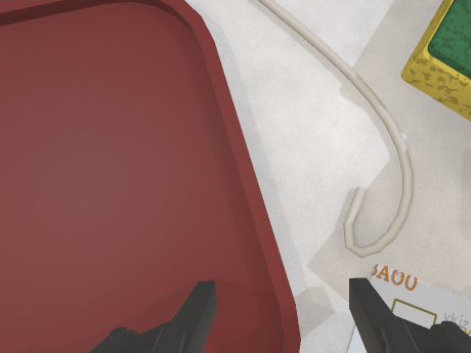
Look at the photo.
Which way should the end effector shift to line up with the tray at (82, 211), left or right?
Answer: Left
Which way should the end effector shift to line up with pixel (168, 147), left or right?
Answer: Left
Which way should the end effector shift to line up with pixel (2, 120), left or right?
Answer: Left
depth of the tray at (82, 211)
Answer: 130 mm
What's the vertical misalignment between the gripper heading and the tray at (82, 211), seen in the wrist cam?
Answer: Up by 32 mm
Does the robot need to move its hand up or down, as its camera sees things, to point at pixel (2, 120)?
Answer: Up
